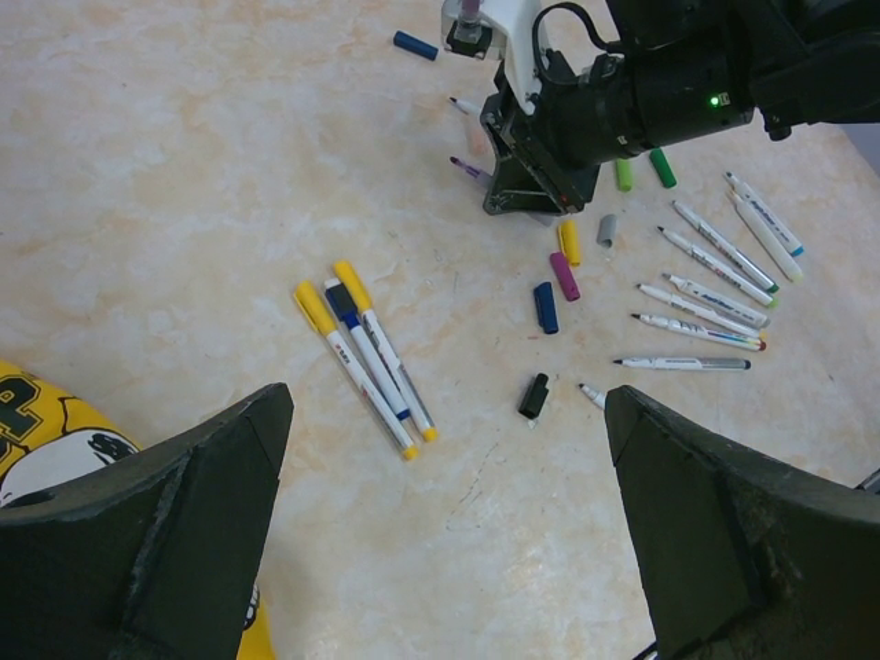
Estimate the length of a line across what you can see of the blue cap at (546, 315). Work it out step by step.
Actual span ≈ 3.9 cm
Edges: (541, 285), (549, 333)
Apparent span = √((549 - 541)² + (333 - 285)²) = 49 px
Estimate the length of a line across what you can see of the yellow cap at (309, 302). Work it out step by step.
Actual span ≈ 4.0 cm
Edges: (298, 284), (329, 333)
Apparent span = √((329 - 298)² + (333 - 284)²) = 58 px
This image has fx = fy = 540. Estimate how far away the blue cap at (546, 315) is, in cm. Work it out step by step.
Depth = focal length × actual span / apparent span = 540 × 3.9 / 49 = 43.0 cm
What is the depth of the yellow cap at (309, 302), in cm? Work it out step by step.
Depth = focal length × actual span / apparent span = 540 × 4.0 / 58 = 37.2 cm
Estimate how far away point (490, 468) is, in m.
0.367
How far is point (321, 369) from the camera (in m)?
0.359
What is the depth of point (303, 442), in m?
0.338
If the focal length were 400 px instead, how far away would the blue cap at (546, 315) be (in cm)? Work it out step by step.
Depth = focal length × actual span / apparent span = 400 × 3.9 / 49 = 31.8 cm
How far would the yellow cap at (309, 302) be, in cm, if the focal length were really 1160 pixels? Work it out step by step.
Depth = focal length × actual span / apparent span = 1160 × 4.0 / 58 = 80.0 cm
